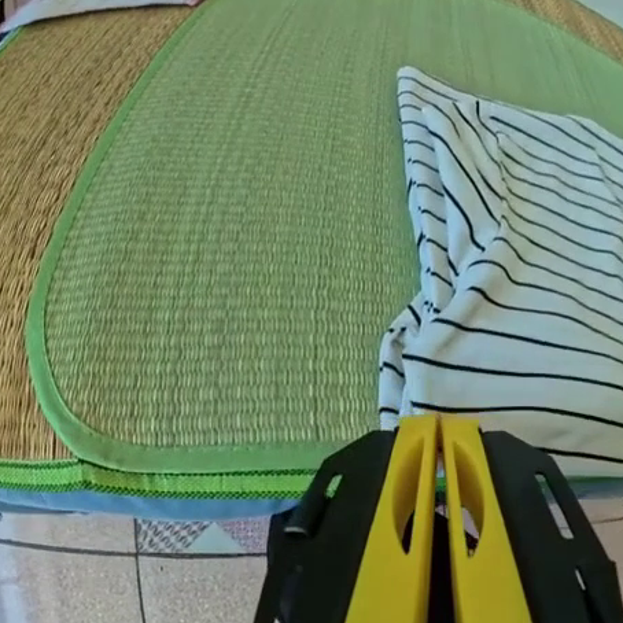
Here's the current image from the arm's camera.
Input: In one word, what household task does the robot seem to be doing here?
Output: Folding
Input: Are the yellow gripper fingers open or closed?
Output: Closed, or nearly so
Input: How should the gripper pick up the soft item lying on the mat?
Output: Pinch an edge and lift gently
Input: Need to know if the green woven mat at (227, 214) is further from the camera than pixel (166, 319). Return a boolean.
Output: True
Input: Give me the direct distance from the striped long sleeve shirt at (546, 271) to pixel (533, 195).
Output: 8.7 centimetres
